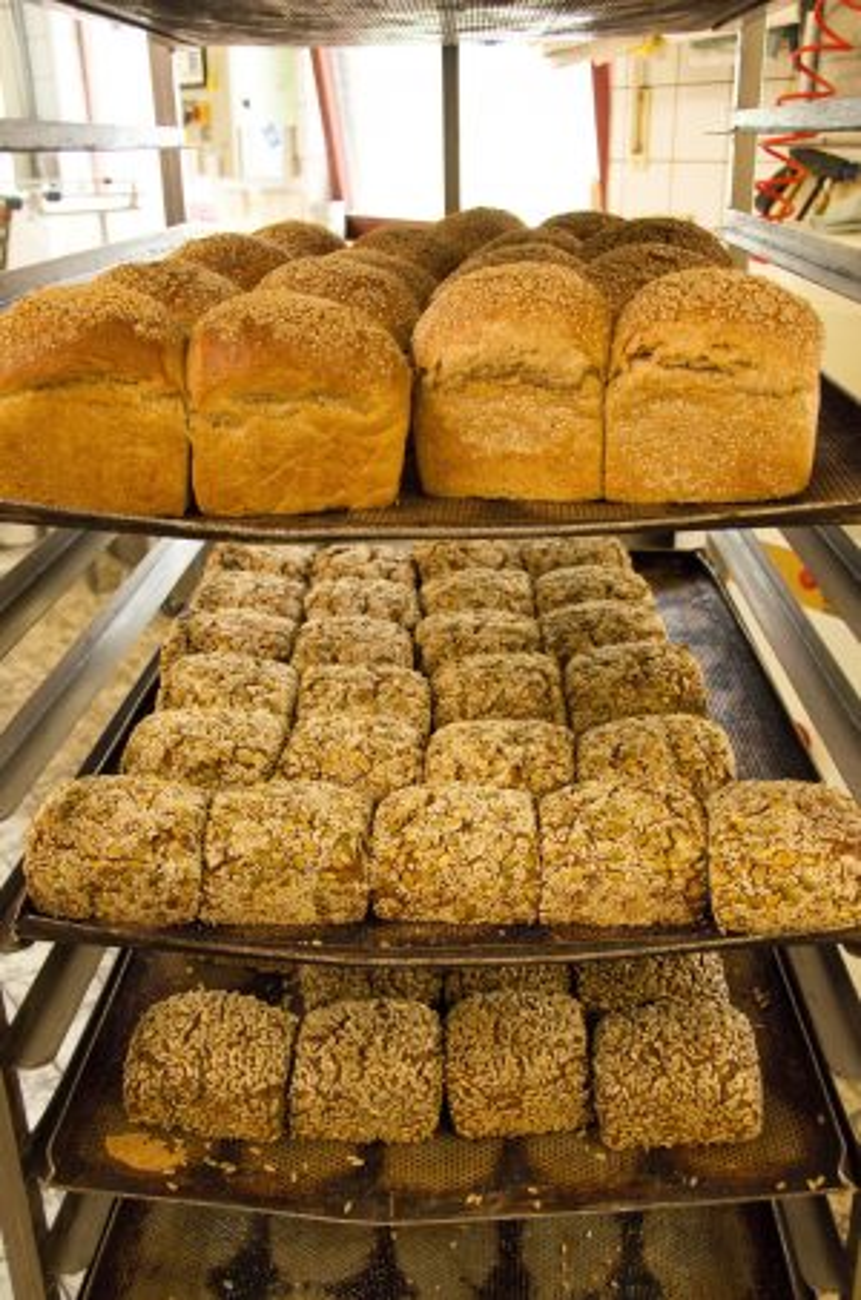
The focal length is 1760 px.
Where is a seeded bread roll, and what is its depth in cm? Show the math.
Location: (512, 385)
Edges: (500, 495), (526, 262)
Apparent size = sqrt((526 - 500)^2 + (495 - 262)^2) = 234 px
Actual size ≈ 12.5 cm
Distance = focal length * actual size / apparent size = 1760 * 12.5 / 234 = 94.0 cm
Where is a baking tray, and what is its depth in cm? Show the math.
Location: (443, 1157)
Edges: (47, 1129), (839, 1140)
Apparent size = sqrt((839 - 47)^2 + (1140 - 1129)^2) = 792 px
Actual size ≈ 47.6 cm
Distance = focal length * actual size / apparent size = 1760 * 47.6 / 792 = 105.8 cm
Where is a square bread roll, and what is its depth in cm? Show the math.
Location: (119, 850)
Edges: (24, 856), (202, 845)
Apparent size = sqrt((202 - 24)^2 + (856 - 845)^2) = 178 px
Actual size ≈ 10.1 cm
Distance = focal length * actual size / apparent size = 1760 * 10.1 / 178 = 99.9 cm
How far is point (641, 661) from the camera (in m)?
1.189
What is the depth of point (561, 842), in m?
1.002
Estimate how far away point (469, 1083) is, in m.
1.065
